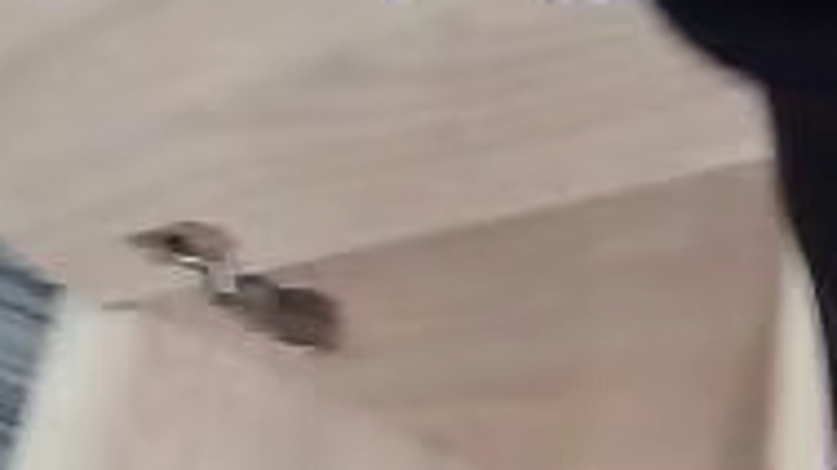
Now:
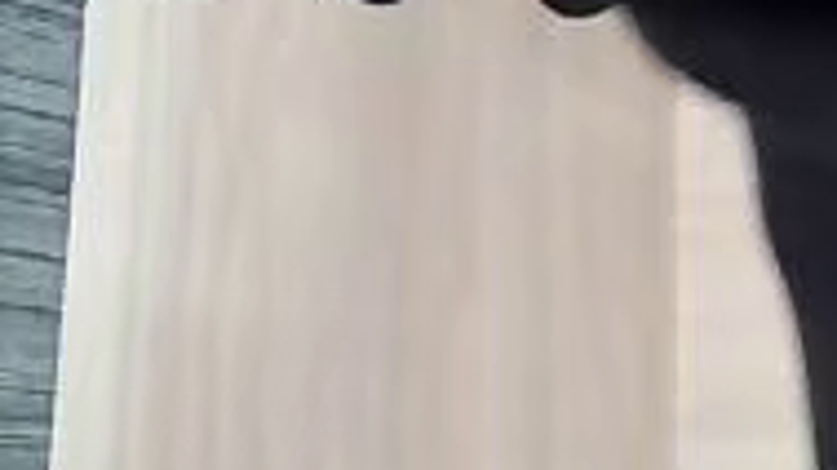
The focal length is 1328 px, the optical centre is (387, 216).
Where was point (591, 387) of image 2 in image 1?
out of view
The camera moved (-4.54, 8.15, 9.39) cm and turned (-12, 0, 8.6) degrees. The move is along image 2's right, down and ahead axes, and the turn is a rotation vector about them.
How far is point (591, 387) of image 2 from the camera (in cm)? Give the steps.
In image 1: out of view, so can't triangulate
Depth by eye ≈ 67.8 cm
